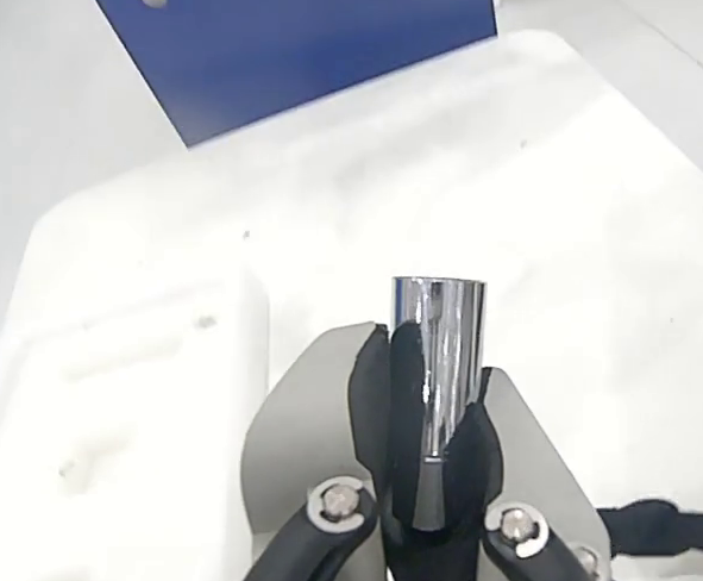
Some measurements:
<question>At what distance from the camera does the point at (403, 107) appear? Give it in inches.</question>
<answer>23.9</answer>
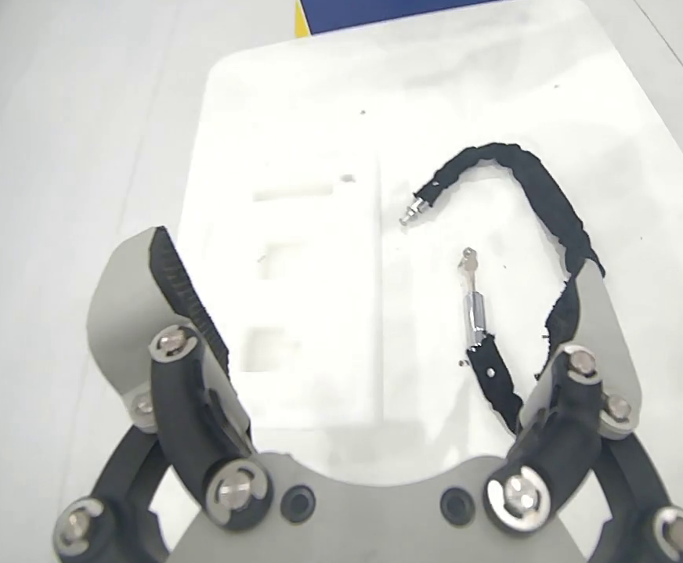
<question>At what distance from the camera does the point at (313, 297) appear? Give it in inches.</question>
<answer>14.4</answer>
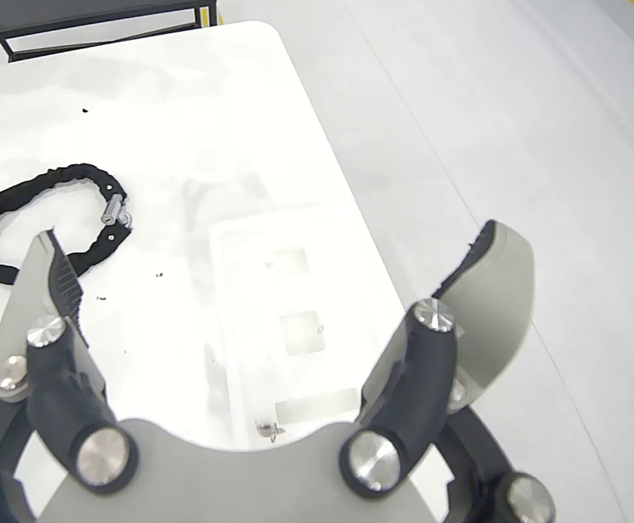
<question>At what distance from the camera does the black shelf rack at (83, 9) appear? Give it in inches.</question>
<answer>31.3</answer>
